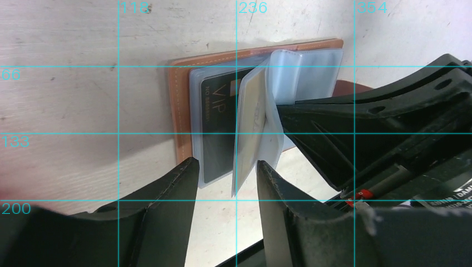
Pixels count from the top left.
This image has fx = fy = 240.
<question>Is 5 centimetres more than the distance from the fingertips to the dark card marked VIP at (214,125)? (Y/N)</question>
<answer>Y.</answer>
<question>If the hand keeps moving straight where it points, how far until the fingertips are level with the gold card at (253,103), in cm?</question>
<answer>Roughly 4.1 centimetres.</answer>
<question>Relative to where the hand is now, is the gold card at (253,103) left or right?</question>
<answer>Right.</answer>
